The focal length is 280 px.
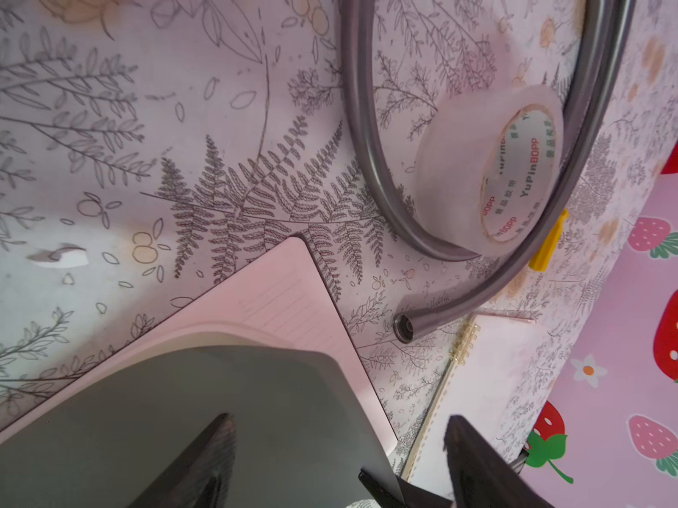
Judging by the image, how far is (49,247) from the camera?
0.11 m

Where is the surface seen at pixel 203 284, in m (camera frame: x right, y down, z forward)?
(-0.067, 0.014, 0.142)

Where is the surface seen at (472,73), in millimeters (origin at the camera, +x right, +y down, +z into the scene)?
(89, -113, 191)

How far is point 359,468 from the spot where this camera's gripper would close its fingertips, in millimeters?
162

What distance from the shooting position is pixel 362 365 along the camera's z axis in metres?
0.22

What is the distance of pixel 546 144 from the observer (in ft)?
0.61

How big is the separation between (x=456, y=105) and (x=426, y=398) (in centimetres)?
26.4

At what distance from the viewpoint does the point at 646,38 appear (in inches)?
11.86

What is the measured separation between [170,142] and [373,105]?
9.4cm

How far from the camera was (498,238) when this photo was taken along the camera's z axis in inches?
7.45

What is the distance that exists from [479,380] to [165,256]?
0.35 metres

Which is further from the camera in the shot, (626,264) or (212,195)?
(626,264)

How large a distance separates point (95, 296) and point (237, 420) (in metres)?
0.10

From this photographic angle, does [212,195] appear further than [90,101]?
Yes

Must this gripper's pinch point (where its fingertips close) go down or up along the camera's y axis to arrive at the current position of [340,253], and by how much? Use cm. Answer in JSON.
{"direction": "up", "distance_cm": 5.3}

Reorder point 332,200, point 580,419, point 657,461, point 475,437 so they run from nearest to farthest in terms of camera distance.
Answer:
point 475,437
point 332,200
point 657,461
point 580,419

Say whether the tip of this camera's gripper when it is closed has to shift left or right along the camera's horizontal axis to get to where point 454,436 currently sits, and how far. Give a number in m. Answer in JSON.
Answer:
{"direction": "right", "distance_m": 0.032}

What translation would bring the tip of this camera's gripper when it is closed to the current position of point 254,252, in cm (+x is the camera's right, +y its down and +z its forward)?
(-4.7, -5.4, 5.7)

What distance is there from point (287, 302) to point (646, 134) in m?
0.55

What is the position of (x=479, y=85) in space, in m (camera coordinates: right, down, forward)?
(0.098, -0.109, 0.197)

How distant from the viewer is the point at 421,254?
22.1cm

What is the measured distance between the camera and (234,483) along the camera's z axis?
180 mm

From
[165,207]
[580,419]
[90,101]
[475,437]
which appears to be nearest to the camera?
[475,437]

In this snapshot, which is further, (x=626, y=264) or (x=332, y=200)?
(x=626, y=264)

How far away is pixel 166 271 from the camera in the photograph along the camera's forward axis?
0.434 ft

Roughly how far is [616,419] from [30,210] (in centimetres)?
83.9

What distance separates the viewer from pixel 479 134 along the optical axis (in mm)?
156
